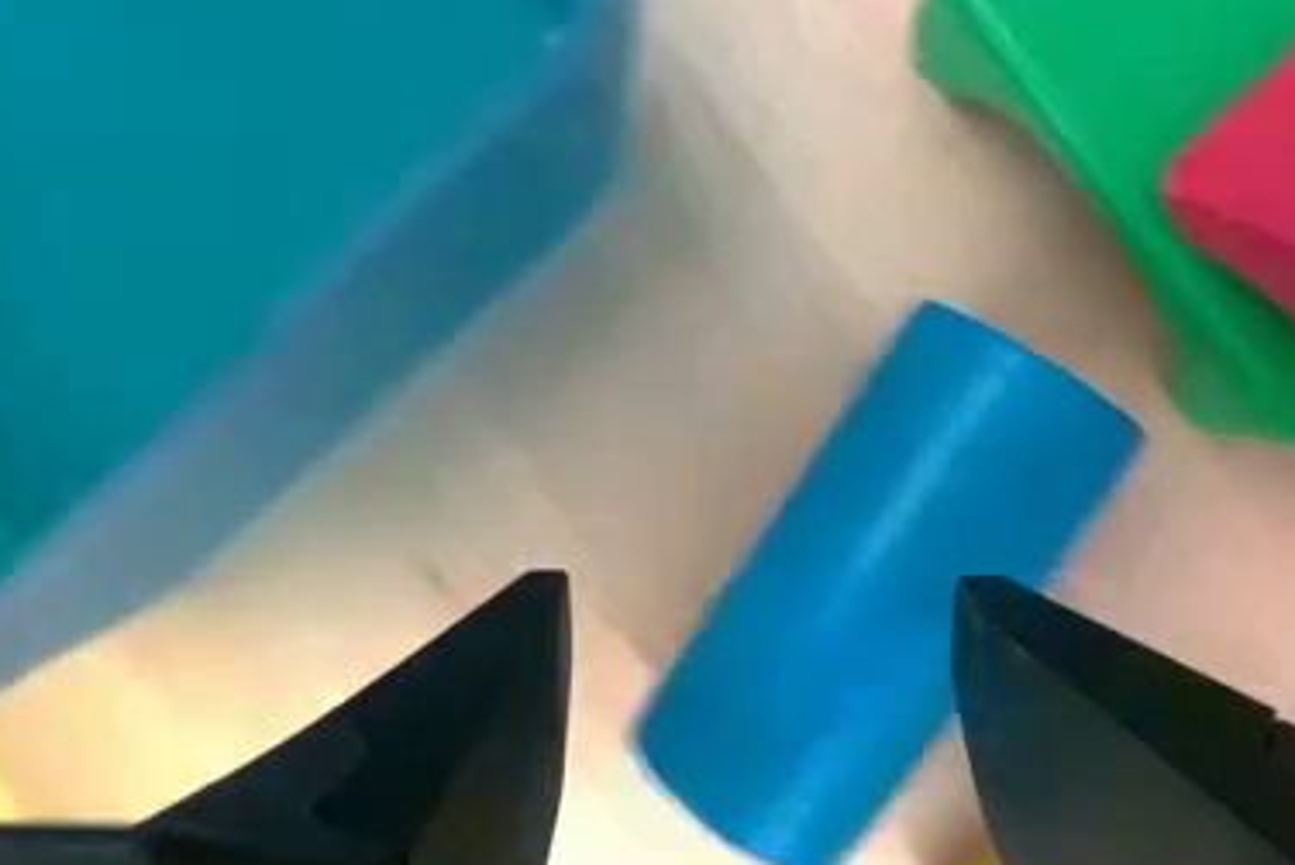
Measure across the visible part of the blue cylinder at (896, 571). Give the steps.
Physical size ≈ 6.1 cm
Opposite edges: (719, 831), (1042, 358)
Size in the image = √((1042 - 719)² + (831 - 358)²) = 573 px
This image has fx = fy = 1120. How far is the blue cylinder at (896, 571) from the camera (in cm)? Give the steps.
Distance from the camera = focal length · physical size / size in the image = 1120 · 6.1 / 573 = 11.9 cm
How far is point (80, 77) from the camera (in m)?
0.154
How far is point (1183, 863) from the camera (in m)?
0.067
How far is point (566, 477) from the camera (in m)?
0.146
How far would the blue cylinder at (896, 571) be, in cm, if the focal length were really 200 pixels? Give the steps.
Distance from the camera = focal length · physical size / size in the image = 200 · 6.1 / 573 = 2.1 cm
